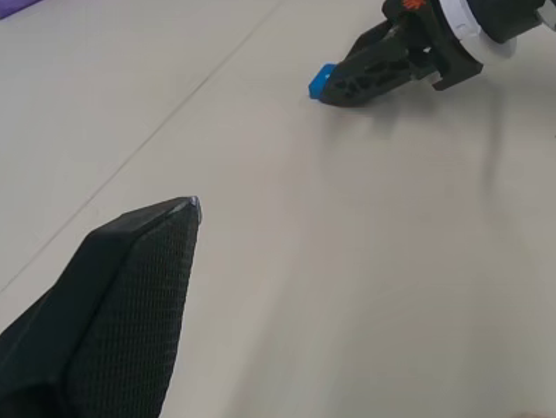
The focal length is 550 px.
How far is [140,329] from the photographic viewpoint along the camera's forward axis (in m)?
0.078

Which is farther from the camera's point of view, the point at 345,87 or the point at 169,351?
the point at 345,87

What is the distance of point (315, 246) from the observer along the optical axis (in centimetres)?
25.7

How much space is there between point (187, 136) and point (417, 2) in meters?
0.164

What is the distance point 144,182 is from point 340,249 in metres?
0.131

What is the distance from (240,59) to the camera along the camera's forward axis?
41.7 cm

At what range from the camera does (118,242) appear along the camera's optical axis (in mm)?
78

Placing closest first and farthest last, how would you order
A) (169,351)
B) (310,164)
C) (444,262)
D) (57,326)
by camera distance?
1. (57,326)
2. (169,351)
3. (444,262)
4. (310,164)

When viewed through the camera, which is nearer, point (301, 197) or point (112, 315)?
point (112, 315)

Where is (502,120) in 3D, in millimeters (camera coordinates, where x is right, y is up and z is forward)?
(127, 49, 293)

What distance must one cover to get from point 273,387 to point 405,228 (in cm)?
9.4

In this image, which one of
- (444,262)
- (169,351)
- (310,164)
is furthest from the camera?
(310,164)

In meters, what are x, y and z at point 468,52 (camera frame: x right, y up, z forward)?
(0.098, 0.080, 0.267)

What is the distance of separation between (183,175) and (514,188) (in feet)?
0.593

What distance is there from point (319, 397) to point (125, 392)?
14.0 centimetres

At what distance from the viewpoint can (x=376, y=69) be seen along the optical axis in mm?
294

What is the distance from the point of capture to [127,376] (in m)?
0.074

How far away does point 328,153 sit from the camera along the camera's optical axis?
30.6 cm

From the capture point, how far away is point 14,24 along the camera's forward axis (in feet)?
1.977

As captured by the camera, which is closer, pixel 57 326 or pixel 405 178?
pixel 57 326

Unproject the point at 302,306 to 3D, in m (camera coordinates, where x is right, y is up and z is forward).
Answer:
(0.011, -0.041, 0.233)

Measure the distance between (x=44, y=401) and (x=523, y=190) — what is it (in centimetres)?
24.0

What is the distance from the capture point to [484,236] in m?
0.239
